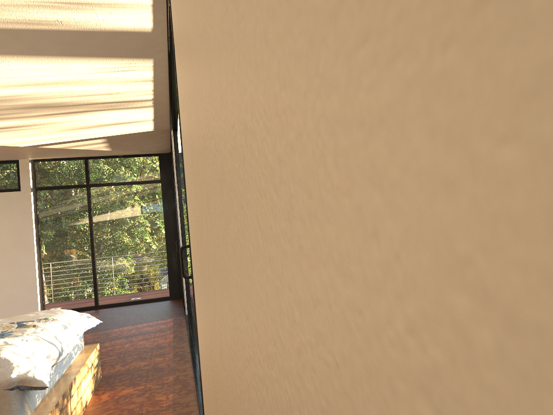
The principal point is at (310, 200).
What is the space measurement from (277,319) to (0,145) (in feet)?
19.6

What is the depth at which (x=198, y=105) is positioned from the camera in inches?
26.1

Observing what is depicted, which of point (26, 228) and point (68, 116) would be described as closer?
point (68, 116)

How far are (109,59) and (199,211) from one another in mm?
3237

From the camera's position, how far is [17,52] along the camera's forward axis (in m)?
3.11

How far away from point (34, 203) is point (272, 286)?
8.52 m

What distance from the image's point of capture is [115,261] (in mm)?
7839

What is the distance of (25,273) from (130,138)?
9.76 ft

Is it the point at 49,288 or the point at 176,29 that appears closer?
the point at 176,29

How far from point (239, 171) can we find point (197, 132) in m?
0.41

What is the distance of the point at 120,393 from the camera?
10.9ft

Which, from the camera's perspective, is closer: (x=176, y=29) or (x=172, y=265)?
(x=176, y=29)

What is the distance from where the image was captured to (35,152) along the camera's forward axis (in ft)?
20.6

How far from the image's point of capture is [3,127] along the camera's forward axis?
4.59m

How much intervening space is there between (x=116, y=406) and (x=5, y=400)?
3.51 feet

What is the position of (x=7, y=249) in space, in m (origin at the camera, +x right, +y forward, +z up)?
(-4.64, 7.33, -0.76)

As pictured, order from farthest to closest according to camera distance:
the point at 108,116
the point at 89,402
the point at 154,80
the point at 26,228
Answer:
the point at 26,228
the point at 108,116
the point at 154,80
the point at 89,402

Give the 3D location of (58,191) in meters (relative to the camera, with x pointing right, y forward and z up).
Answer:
(-4.05, 7.68, 0.14)

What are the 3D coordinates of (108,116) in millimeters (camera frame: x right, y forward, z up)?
(-2150, 5091, 894)

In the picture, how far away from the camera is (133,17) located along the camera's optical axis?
3019 mm

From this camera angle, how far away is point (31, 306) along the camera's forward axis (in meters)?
7.36

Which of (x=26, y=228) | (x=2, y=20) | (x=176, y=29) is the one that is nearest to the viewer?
(x=176, y=29)

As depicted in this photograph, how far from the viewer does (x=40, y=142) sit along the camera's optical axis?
5.46 meters
